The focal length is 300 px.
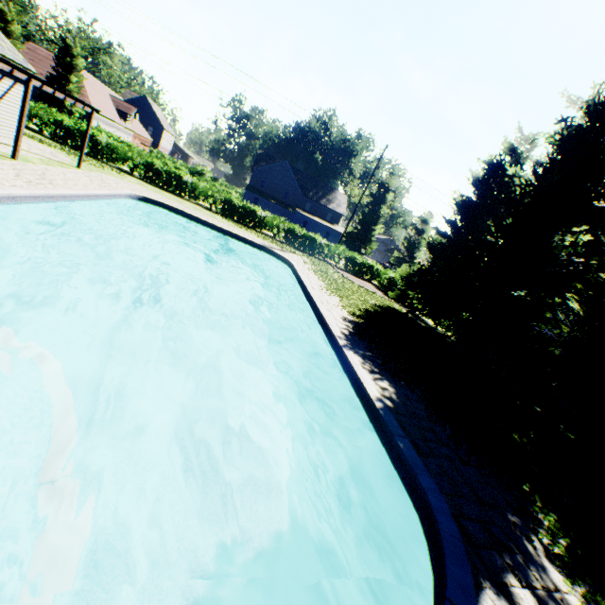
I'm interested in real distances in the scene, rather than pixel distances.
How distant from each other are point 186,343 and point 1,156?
34.0 ft

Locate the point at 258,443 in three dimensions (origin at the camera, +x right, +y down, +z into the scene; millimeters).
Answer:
(-1013, 3256, 6969)

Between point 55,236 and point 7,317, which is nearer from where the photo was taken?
point 7,317

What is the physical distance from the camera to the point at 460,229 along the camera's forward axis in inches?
700

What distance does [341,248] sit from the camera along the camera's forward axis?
30109mm

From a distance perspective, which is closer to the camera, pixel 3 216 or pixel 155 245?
pixel 3 216

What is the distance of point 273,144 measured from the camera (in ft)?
261

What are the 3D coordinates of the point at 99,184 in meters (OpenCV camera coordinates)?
(-9.90, -5.75, 14.77)

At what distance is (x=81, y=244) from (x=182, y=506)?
42.6 ft

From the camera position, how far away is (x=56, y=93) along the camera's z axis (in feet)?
41.4

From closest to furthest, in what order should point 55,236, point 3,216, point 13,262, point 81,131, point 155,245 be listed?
point 3,216, point 13,262, point 55,236, point 155,245, point 81,131

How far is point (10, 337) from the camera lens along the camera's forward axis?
6.70 m

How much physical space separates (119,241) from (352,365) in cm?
1607

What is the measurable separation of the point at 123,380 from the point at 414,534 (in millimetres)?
6510

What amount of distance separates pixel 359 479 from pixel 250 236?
61.0 feet

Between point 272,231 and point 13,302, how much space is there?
21.5 meters

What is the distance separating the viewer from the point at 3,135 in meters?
14.9

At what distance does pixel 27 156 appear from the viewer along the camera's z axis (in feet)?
44.2

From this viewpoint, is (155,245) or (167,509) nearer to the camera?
(167,509)

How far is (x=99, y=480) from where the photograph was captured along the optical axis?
15.4 ft

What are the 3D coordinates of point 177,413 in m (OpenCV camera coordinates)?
(-2.79, 2.48, 6.75)

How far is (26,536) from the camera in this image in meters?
3.50

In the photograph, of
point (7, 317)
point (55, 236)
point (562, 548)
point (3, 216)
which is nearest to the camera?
point (562, 548)
